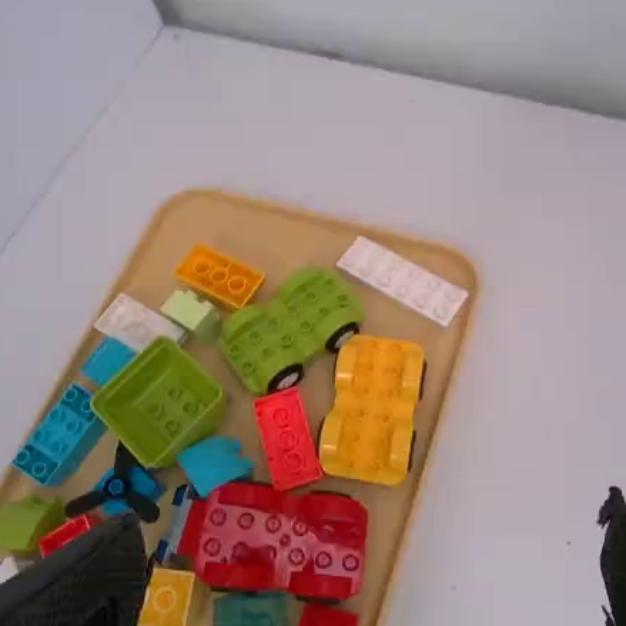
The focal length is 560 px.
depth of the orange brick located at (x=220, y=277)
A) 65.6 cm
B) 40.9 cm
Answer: B)
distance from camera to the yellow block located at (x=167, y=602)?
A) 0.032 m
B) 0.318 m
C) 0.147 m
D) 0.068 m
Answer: B)
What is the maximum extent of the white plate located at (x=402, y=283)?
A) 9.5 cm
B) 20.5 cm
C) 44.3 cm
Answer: A)
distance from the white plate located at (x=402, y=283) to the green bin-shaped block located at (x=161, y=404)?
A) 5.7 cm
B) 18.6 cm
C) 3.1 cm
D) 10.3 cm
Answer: B)
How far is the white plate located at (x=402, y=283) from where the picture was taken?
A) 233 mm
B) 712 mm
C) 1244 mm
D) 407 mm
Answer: D)
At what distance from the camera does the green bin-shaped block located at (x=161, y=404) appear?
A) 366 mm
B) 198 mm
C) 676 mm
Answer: A)
